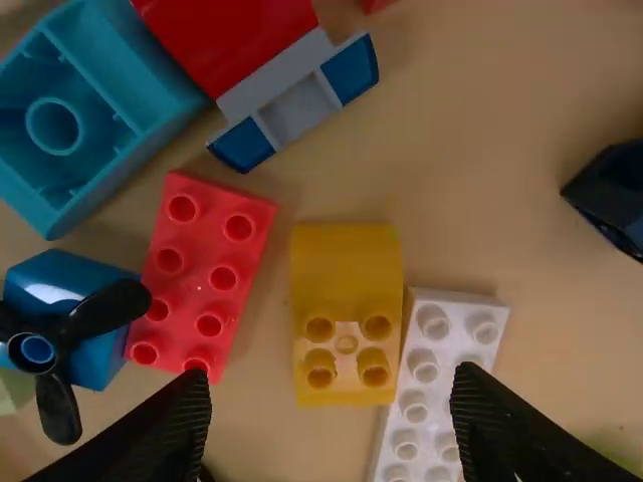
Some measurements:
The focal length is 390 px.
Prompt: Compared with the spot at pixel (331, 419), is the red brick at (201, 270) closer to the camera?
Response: Yep

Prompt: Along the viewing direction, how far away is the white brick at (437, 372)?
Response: Approx. 12.9 cm

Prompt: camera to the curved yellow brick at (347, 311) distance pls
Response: Approx. 11.3 cm

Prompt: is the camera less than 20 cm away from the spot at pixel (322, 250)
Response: Yep

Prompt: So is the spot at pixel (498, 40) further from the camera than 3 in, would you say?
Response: Yep

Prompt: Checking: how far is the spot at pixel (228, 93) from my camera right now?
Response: Approx. 9.9 cm

